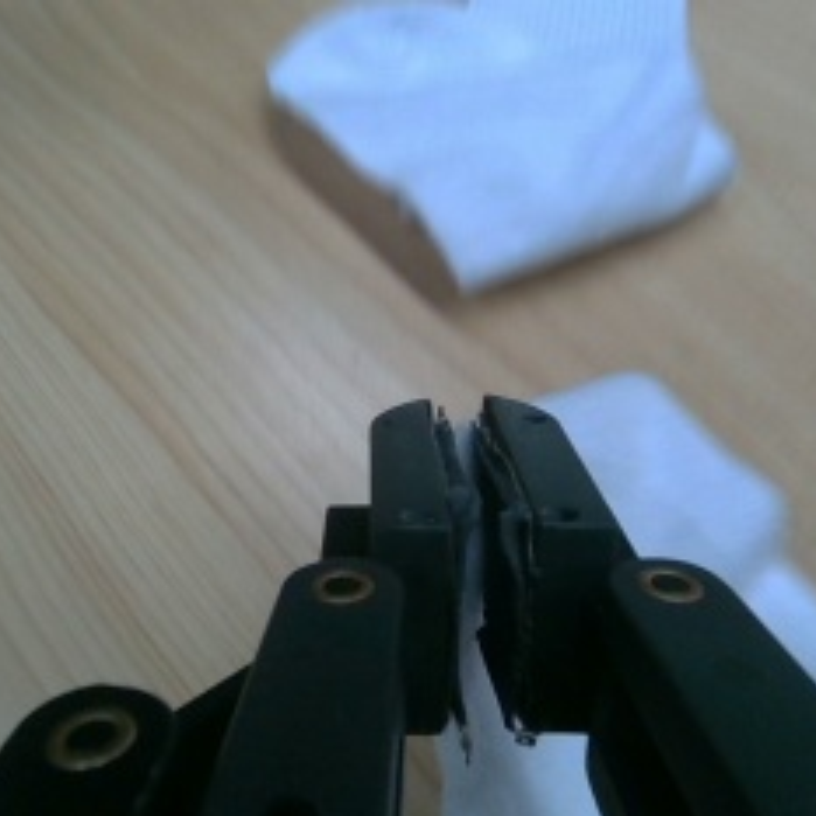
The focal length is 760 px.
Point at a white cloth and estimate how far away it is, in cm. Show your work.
Location: (513, 113)
Edges: (355, 167), (687, 56)
Size in pixels = sqrt((687 - 355)**2 + (167 - 56)**2) = 350 px
Real size ~ 10.2 cm
Depth = focal length * real size / size in pixels = 760 * 10.2 / 350 = 22.1 cm
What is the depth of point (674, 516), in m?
0.16
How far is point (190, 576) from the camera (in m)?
0.17
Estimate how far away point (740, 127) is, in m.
0.23
